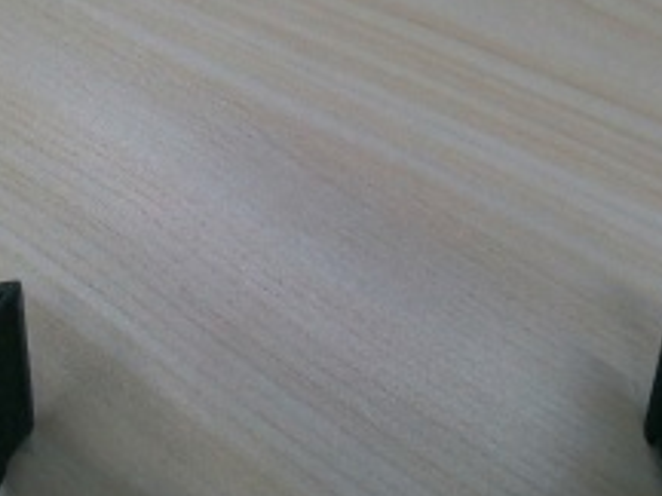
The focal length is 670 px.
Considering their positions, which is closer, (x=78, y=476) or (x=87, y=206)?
(x=78, y=476)

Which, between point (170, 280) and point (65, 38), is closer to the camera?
point (170, 280)

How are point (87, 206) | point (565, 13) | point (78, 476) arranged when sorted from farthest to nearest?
1. point (565, 13)
2. point (87, 206)
3. point (78, 476)

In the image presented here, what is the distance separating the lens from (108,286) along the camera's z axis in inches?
4.12

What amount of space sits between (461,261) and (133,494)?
6.3 cm

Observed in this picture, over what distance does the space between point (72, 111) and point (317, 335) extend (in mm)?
63

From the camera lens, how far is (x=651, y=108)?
13.1cm

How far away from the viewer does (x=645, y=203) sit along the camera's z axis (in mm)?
121

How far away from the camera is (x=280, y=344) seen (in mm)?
103

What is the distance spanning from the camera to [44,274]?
0.105m

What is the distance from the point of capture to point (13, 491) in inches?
3.50

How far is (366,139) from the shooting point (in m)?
0.123

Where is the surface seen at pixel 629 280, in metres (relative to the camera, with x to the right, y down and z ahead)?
(0.048, 0.005, 0.113)

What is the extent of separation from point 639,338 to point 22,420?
0.308 feet

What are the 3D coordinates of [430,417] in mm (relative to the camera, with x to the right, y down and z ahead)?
(14, 25, 99)

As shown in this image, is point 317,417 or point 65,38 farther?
point 65,38

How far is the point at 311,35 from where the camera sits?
0.134m

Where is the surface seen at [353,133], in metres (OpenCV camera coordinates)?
(0.004, -0.021, 0.123)

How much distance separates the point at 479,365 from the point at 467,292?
0.49 inches

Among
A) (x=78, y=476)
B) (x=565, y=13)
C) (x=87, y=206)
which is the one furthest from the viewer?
(x=565, y=13)

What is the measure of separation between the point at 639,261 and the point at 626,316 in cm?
1.1

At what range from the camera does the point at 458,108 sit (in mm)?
128

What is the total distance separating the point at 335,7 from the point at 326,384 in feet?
0.260
